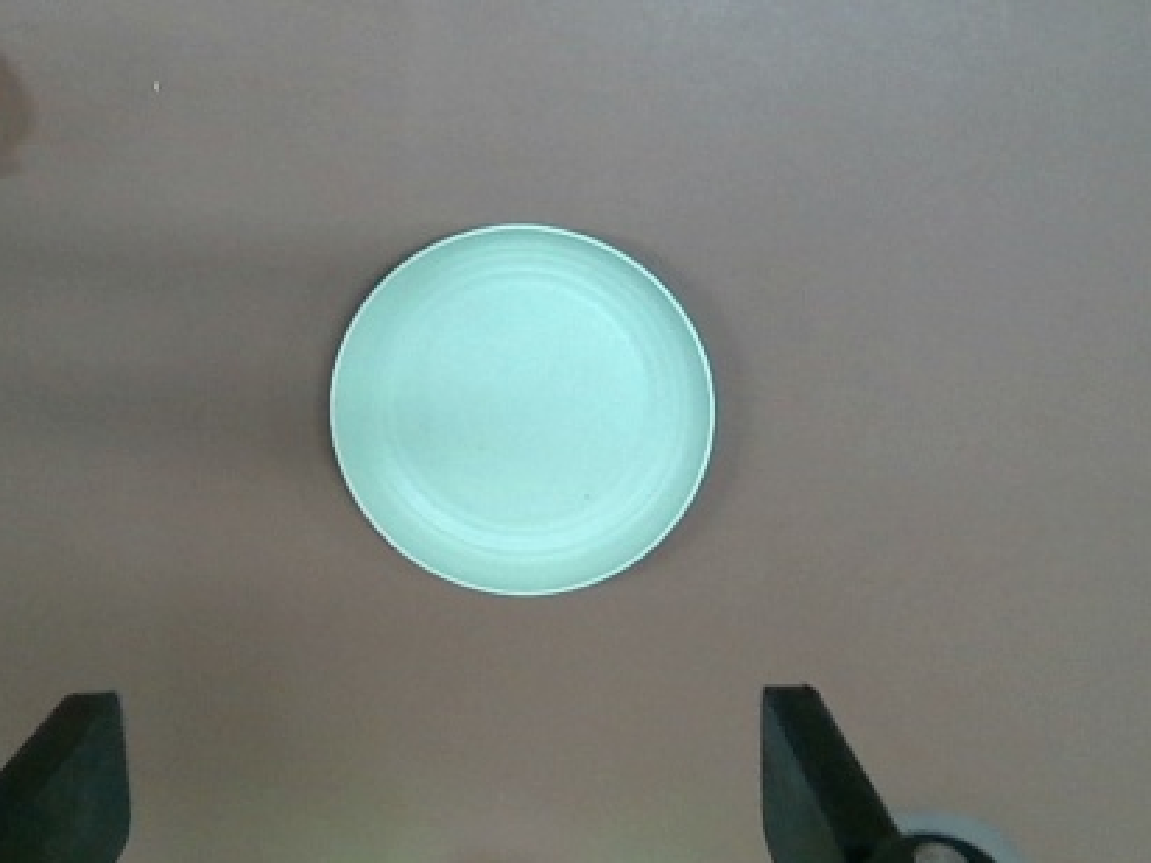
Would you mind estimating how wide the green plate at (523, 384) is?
225mm.
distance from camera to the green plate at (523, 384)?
646mm.
